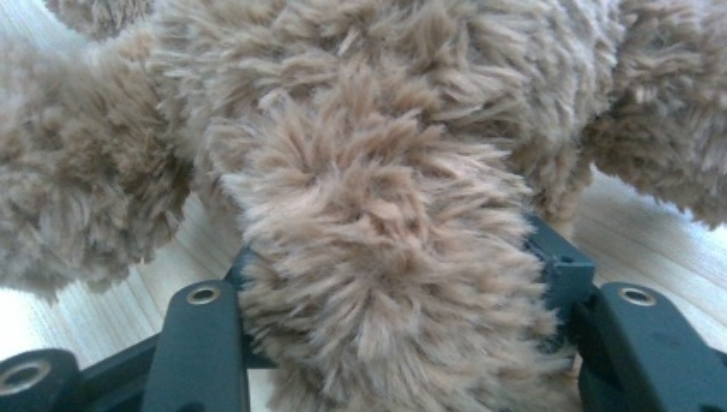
Input: So how far away from us is the surface at <693, 28> in this picture?
Output: 7.3 centimeters
Input: What depth does the camera see the surface at <474, 237> at?
Output: 6.7 centimeters
Input: distance from camera to the surface at <319, 395>?
Output: 6.9 centimeters
Input: Looking at this photo, what's the depth of the surface at <355, 359>?
Output: 6.5 centimeters
Input: Depth estimate for the surface at <192, 316>, please.
Output: 6.4 centimeters
Input: Depth to the surface at <18, 227>, please.
Output: 8.1 centimeters
Input: Could you estimate how far the surface at <551, 121> is from the camera?
Output: 7.5 centimeters
